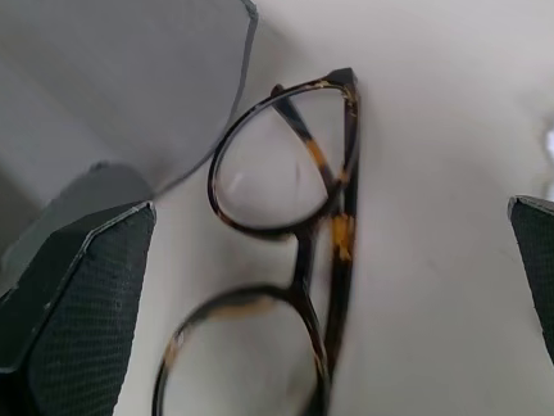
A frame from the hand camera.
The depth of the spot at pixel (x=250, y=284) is fifteen centimetres.
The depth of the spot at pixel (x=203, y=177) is sixteen centimetres.
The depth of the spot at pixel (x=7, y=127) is seventeen centimetres.
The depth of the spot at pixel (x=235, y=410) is fourteen centimetres.
